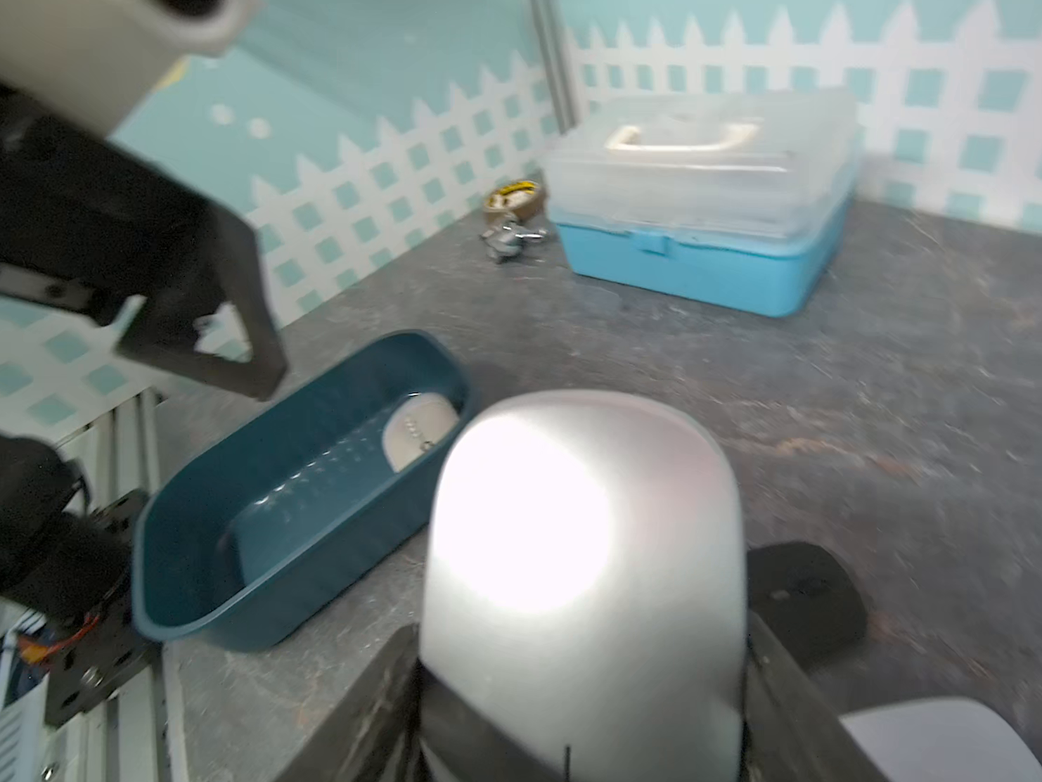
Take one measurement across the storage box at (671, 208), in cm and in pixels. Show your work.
Physical span ≈ 27.1 cm
Edges: (549, 214), (849, 200)
Apparent span = √((849 - 549)² + (214 - 200)²) = 300 px
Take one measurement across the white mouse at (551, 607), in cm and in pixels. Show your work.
Physical span ≈ 5.4 cm
Edges: (424, 607), (745, 607)
Apparent span = 745 - 424 = 321 px
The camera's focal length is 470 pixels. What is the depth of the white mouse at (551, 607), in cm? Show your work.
Depth = focal length · physical span / apparent span = 470 · 5.4 / 321 = 7.9 cm
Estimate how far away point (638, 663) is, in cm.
7.1
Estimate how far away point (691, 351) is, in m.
0.412
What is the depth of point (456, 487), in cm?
8.4
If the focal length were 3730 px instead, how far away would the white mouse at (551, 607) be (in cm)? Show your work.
Depth = focal length · physical span / apparent span = 3730 · 5.4 / 321 = 62.7 cm
